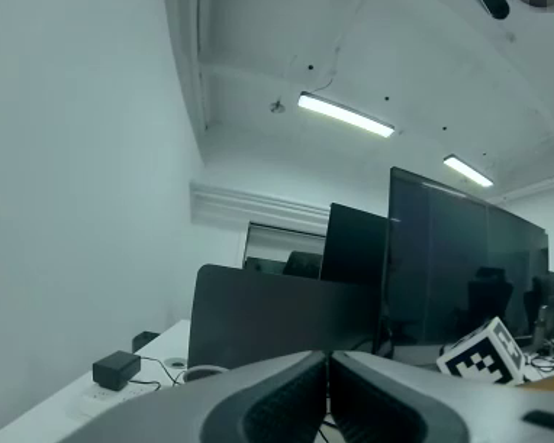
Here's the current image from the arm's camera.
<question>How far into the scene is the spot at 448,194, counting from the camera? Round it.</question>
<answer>around 0.4 metres</answer>
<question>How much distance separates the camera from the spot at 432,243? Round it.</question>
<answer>around 0.3 metres</answer>
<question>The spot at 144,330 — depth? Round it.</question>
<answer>around 1.8 metres</answer>
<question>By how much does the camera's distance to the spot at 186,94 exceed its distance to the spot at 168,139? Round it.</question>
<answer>around 0.6 metres</answer>
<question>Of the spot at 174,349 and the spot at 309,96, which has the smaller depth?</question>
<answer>the spot at 174,349</answer>
